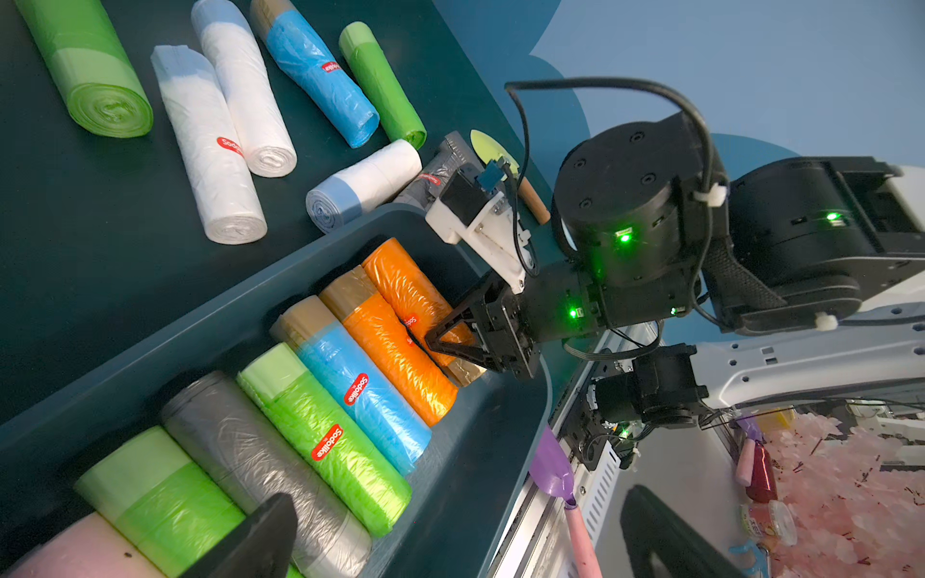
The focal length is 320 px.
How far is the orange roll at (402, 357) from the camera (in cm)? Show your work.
True size ≈ 14.2 cm
Opposite edges: (337, 278), (447, 411)
Size in the image = √((447 − 337)² + (411 − 278)²) = 173 px
Depth = focal length × true size ÷ size in the image = 320 × 14.2 ÷ 173 = 26.3 cm
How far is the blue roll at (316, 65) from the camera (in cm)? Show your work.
True size ≈ 4.6 cm
Opposite edges: (295, 82), (331, 53)
Size in the image = √((331 − 295)² + (82 − 53)²) = 46 px
Depth = focal length × true size ÷ size in the image = 320 × 4.6 ÷ 46 = 32.0 cm
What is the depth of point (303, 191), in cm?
32.3
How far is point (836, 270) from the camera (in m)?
0.16
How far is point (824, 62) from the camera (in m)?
0.41
